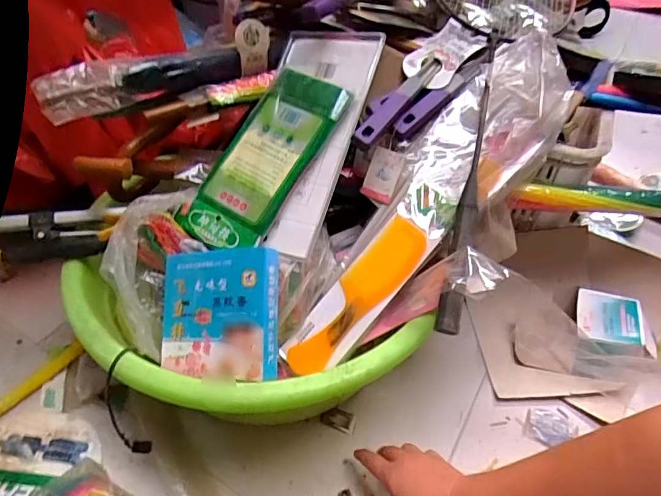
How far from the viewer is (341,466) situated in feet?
1.92

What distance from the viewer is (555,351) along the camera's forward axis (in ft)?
2.32

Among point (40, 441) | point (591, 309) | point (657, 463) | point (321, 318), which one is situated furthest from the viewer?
point (591, 309)

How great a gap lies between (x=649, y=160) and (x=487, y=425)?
3.291 ft

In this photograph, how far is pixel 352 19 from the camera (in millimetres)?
592

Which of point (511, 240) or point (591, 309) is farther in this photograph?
point (591, 309)

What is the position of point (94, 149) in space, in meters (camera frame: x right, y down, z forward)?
(-0.329, -0.137, 0.641)

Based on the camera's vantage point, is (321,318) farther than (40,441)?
No

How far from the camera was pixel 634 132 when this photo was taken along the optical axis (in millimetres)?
1208

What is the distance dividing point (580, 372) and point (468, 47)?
496 millimetres

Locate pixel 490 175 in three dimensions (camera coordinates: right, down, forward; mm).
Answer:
(185, -84, 528)

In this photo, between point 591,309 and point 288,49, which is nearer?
point 288,49

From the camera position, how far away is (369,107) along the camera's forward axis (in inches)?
21.44

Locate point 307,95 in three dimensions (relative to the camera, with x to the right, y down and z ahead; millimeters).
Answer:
(-27, -183, 547)

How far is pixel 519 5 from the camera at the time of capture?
0.63 meters

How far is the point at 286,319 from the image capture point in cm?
50.1

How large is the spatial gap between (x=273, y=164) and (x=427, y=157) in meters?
0.18

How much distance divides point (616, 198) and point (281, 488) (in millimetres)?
591

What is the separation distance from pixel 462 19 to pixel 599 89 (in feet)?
0.94

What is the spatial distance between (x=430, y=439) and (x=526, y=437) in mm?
129

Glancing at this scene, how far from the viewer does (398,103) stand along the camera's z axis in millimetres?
526

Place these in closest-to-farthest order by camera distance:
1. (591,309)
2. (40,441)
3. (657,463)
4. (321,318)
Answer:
1. (657,463)
2. (321,318)
3. (40,441)
4. (591,309)

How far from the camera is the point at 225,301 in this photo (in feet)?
1.57
